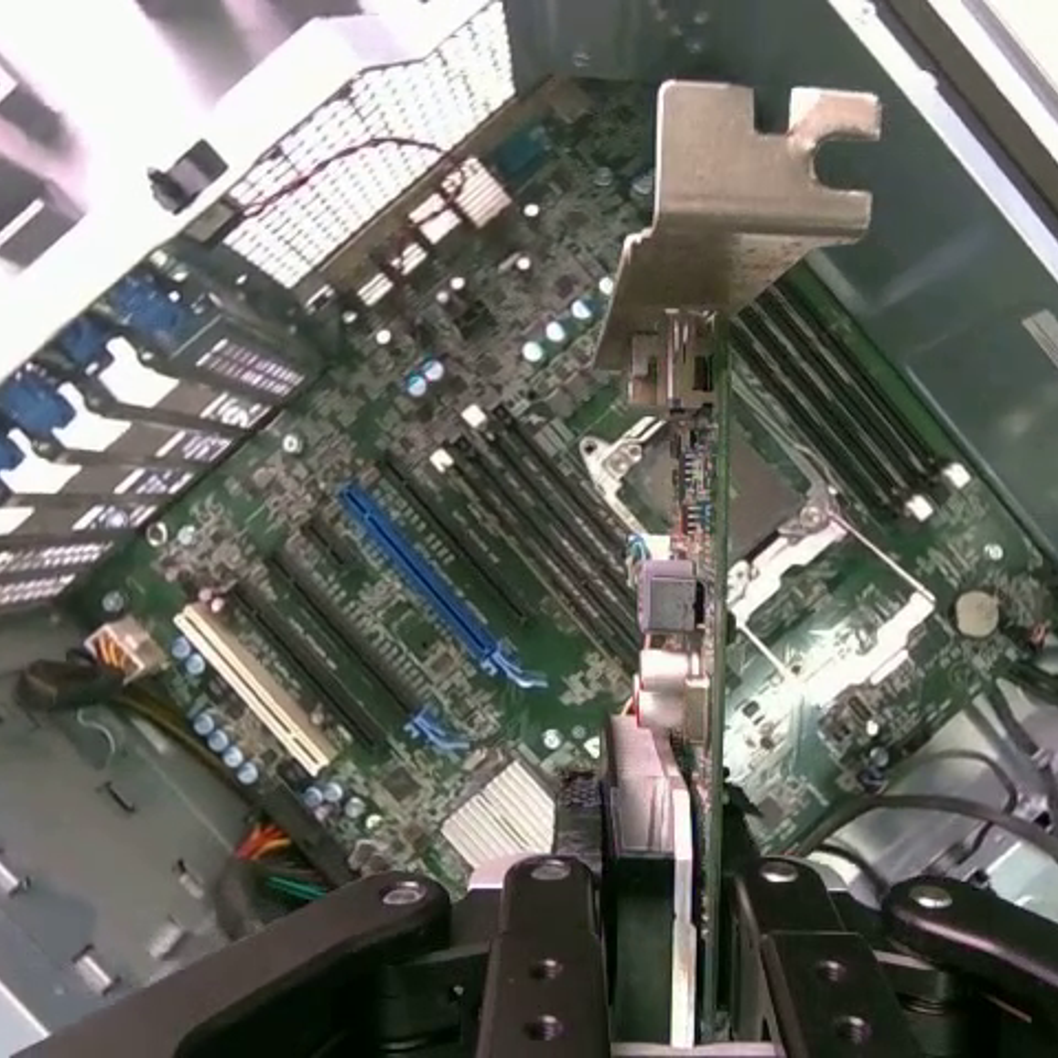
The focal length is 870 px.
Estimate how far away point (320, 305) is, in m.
0.34
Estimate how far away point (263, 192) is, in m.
0.24
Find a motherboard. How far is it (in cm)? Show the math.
Position in the image: (384, 605)
Opposite edges: (292, 832), (848, 316)
Span in pixels = sqrt((848 - 292)^2 + (832 - 316)^2) = 759 px
True span: about 31.3 cm
Depth = focal length * true span / span in pixels = 870 * 31.3 / 759 = 35.9 cm
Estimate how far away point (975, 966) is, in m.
0.09
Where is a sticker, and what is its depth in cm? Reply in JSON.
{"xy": [1056, 342], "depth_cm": 24.9}
